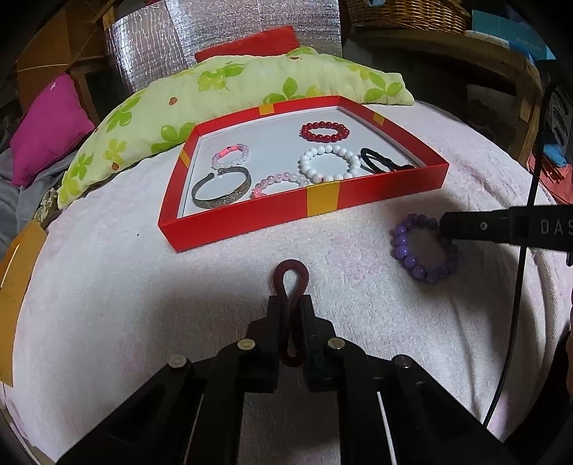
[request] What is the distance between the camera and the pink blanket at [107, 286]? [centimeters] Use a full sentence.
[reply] The pink blanket at [107, 286] has a depth from the camera of 15.4 cm.
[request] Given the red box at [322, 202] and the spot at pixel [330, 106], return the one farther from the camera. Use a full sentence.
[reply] Of the red box at [322, 202] and the spot at pixel [330, 106], the more distant from the viewpoint is the spot at pixel [330, 106].
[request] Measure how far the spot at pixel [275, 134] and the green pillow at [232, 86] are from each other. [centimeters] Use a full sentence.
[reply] The 3D distance between the spot at pixel [275, 134] and the green pillow at [232, 86] comes to 17.2 cm.
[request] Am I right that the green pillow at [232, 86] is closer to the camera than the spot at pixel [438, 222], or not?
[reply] No
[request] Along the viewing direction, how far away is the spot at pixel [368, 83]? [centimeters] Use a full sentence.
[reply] The depth of the spot at pixel [368, 83] is 35.2 cm.
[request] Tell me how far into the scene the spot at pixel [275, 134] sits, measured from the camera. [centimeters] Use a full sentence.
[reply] The spot at pixel [275, 134] is at a depth of 28.0 cm.
